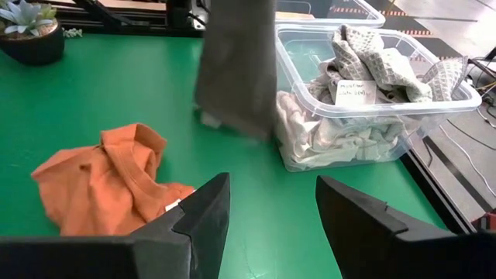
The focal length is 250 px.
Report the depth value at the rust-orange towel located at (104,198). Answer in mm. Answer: 230 mm.
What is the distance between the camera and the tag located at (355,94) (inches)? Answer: 10 in.
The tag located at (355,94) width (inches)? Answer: 1 in.
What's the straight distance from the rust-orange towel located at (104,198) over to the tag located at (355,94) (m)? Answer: 0.27 m.
